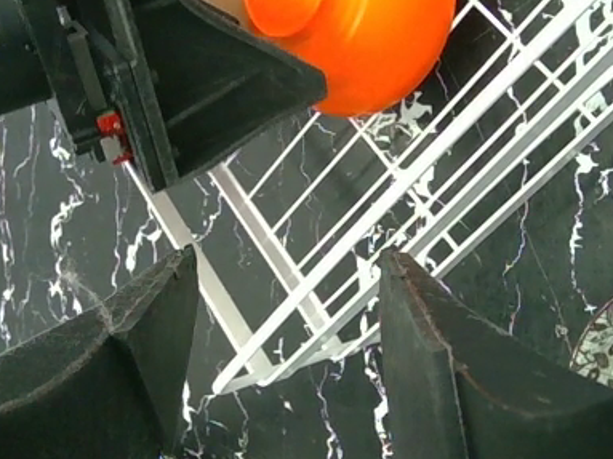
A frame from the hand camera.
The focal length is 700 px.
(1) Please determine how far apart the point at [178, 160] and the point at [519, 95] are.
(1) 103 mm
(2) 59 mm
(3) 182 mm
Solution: 3
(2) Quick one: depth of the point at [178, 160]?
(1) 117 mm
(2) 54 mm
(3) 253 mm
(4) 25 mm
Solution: 3
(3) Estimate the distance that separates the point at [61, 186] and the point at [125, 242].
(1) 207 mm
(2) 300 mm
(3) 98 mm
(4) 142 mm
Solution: 3
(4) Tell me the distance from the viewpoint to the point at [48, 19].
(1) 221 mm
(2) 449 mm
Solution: 1
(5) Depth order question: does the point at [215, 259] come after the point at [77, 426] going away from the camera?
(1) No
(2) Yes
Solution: 2
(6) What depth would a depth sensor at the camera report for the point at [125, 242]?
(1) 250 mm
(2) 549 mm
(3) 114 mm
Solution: 2
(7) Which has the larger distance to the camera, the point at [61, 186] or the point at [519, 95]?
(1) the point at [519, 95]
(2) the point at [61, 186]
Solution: 2
